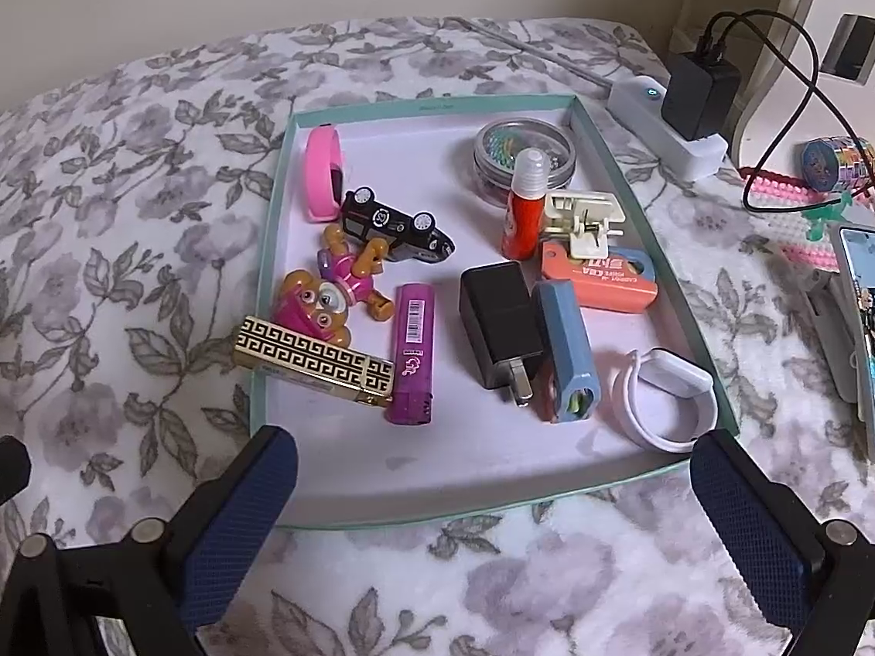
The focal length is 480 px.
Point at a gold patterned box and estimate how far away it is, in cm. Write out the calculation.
Position in the image: (315, 360)
Endpoints: (307, 385), (321, 340)
Size in pixels = √((321 − 307)² + (385 − 340)²) = 47 px
Real size ≈ 2.2 cm
Distance = focal length × real size ÷ size in pixels = 480 × 2.2 ÷ 47 = 22.5 cm
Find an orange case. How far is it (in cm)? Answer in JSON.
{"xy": [605, 275], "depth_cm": 26.7}
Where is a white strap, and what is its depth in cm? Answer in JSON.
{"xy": [667, 391], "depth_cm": 25.0}
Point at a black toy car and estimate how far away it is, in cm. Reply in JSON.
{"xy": [396, 225], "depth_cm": 26.7}
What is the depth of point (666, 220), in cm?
33.3
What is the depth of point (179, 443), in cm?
21.1
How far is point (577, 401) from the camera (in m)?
0.222
